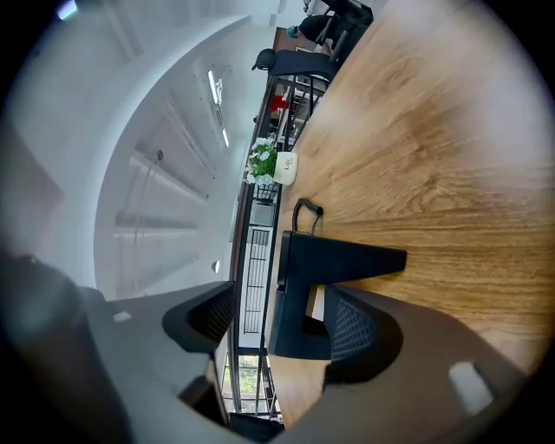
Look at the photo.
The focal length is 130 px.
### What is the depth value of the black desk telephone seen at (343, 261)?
0.092 meters.

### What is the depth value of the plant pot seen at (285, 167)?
0.439 meters.

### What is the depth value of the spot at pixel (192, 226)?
4.045 meters.

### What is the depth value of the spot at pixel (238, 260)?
0.699 meters.

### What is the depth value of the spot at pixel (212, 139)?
3.844 meters.

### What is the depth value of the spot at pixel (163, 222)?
2.678 meters.

